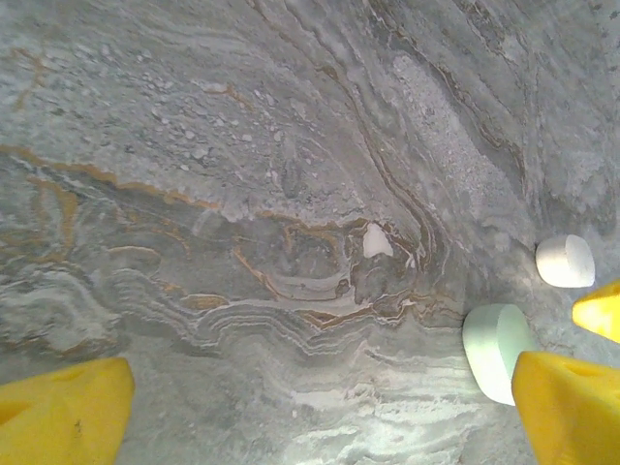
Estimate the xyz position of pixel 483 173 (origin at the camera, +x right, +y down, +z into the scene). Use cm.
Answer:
(12.4, -4.3, 27.8)

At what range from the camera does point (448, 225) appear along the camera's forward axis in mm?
237

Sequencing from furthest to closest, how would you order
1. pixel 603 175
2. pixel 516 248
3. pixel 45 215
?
pixel 603 175, pixel 516 248, pixel 45 215

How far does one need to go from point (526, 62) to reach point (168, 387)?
0.423m

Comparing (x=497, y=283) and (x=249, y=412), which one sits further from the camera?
(x=497, y=283)

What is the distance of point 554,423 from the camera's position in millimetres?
78

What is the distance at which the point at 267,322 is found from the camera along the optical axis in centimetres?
14.9

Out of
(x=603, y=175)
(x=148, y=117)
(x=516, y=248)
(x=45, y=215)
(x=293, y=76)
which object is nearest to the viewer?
(x=45, y=215)

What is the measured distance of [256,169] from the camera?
15.8cm

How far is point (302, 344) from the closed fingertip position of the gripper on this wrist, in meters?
0.065

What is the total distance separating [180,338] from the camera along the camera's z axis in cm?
12.8

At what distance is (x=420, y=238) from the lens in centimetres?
21.8

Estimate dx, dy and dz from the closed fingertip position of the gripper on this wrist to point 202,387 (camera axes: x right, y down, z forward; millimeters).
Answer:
(-39, 18, 36)

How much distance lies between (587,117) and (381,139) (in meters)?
0.407

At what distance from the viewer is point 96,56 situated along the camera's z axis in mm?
127

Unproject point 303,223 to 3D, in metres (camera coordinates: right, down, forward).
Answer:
(-0.005, -0.004, 0.168)

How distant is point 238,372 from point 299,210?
0.071 metres

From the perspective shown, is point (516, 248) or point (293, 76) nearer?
point (293, 76)

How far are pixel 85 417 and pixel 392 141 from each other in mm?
191

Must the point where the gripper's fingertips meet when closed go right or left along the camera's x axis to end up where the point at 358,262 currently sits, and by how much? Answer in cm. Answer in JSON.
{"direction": "right", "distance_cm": 2.0}

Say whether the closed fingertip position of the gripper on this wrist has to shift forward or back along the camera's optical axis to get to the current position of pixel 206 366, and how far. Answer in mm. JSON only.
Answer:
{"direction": "forward", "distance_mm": 38}

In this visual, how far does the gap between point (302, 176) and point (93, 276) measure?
0.306 ft

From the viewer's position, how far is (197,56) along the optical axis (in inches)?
5.93

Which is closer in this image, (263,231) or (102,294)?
(102,294)

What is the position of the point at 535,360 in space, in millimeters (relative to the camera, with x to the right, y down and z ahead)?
(49, 29, 84)

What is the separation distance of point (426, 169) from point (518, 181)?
126mm

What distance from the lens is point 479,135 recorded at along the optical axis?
0.933 feet
